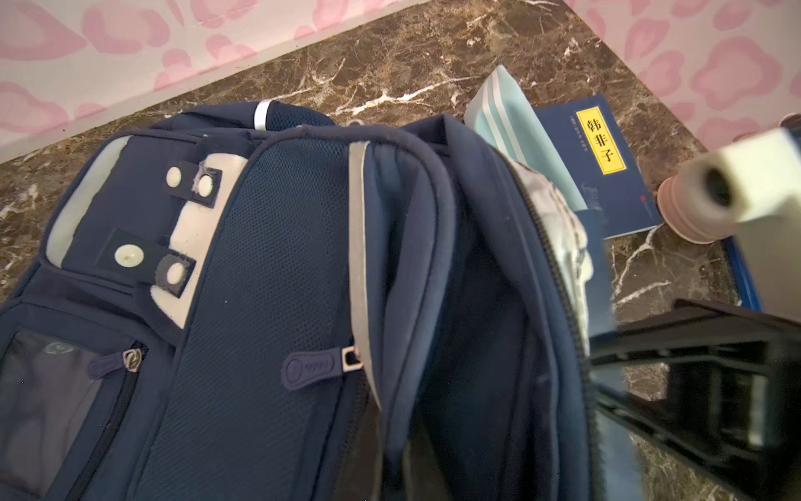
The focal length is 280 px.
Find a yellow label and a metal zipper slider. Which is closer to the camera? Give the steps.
Yellow label: at (599, 136), depth ≈ 38.1 cm
Metal zipper slider: at (126, 360), depth ≈ 19.2 cm
Compare the depths: 19.2 < 38.1
Closer: metal zipper slider
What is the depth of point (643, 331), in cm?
13.8
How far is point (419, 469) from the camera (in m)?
0.062
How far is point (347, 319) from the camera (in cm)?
11.8
